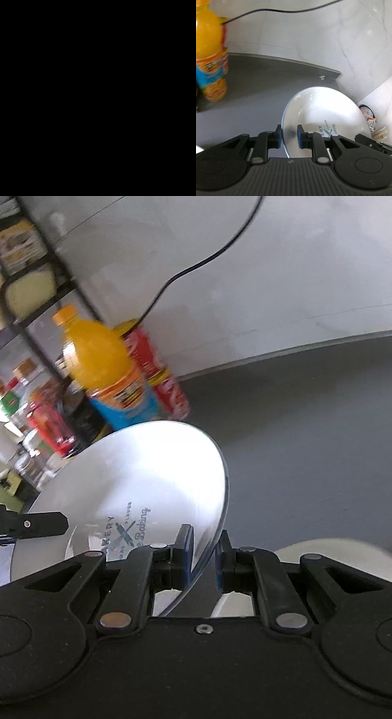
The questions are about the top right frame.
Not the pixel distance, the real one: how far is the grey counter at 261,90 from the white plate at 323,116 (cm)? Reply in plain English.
About 24.3 cm, straight-line.
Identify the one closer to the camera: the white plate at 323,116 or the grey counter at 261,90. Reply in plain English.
The white plate is the nearer one.
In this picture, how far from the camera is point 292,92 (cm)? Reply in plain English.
41.0 cm or so.
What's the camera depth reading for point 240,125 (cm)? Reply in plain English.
It's roughly 28.0 cm from the lens.
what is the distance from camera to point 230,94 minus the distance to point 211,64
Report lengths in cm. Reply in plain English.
Estimated 13.6 cm.
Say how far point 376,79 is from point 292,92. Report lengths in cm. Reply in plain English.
Estimated: 68.7 cm.
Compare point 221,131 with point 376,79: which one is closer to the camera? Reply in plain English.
Point 221,131 is nearer.
